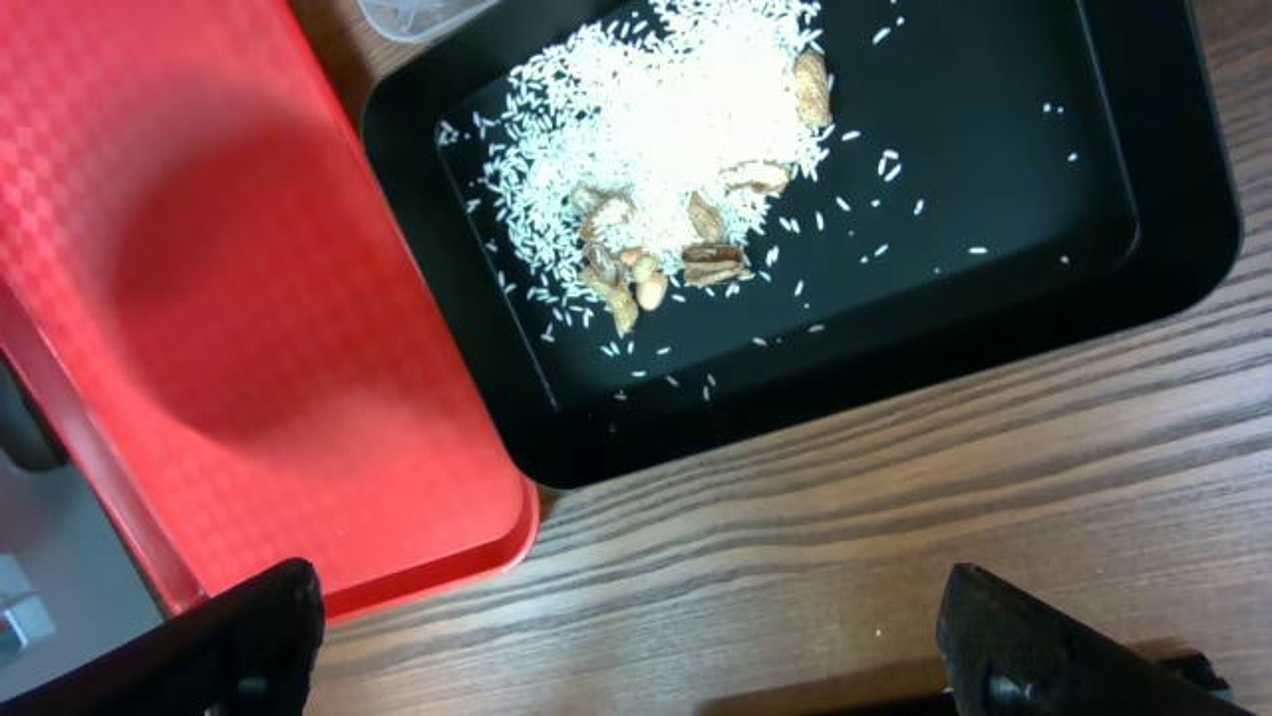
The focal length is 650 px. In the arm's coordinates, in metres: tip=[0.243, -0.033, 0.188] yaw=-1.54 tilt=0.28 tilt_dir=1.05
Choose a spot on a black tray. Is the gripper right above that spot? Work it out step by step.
Black tray: pixel (1106, 229)
Spot straight below the gripper: (741, 314)
Gap right in the image ≈ 0.130 m
Gap up in the image ≈ 0.039 m
Image right, in the arm's axes = (cos(yaw), sin(yaw)) = (cos(-1.54), sin(-1.54)) = (0.031, -1.000)
Image up, in the arm's axes = (-sin(yaw), cos(yaw)) = (1.000, 0.031)
Move = gap right × image right + gap up × image up = 0.130 × (0.031, -1.000) + 0.039 × (1.000, 0.031) = (0.043, -0.129) m
Target = tip + move = (0.243, -0.033) + (0.043, -0.129) = (0.286, -0.162) m
Length of the move = √(0.043² + (-0.129)²) = 0.136 m
Lined up (within 0.02 m)? 0.136 ≥ 0.02, so no
